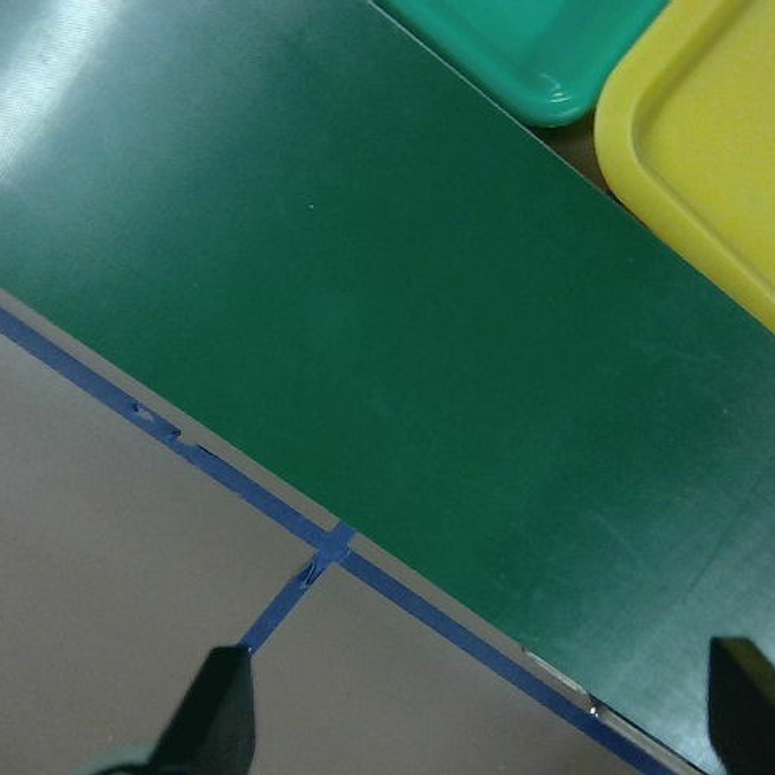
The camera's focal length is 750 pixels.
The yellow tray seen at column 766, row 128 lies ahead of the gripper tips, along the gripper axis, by 17cm.
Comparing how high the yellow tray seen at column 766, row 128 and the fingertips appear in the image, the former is higher.
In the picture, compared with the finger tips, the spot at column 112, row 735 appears lower.
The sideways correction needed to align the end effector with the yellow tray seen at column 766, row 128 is 13cm to the right.
